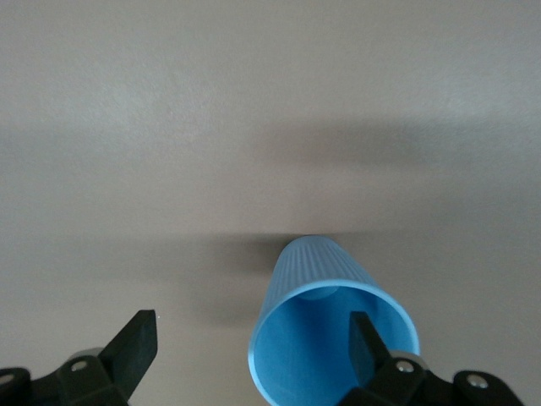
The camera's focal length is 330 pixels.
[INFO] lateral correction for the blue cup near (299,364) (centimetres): right by 3
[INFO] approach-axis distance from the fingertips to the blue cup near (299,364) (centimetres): 3
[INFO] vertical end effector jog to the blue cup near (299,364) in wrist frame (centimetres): down by 4
